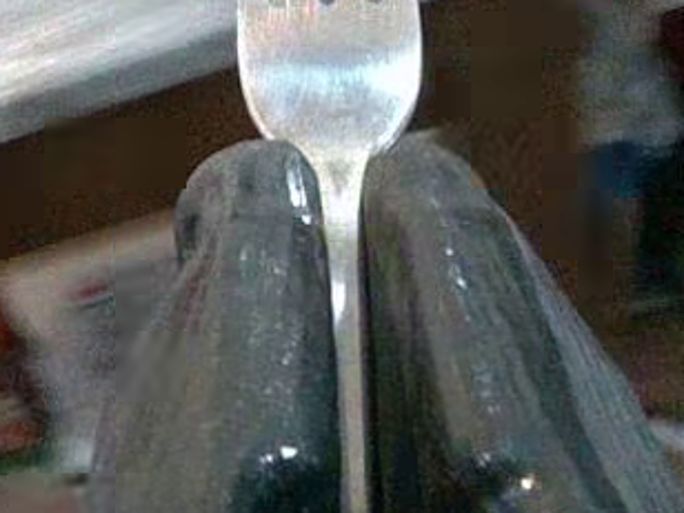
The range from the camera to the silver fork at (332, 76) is 11 centimetres.
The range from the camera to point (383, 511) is 8 centimetres.
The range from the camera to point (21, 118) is 32 centimetres.
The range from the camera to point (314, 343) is 7 centimetres.
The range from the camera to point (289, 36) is 12 centimetres.
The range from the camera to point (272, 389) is 6 centimetres.
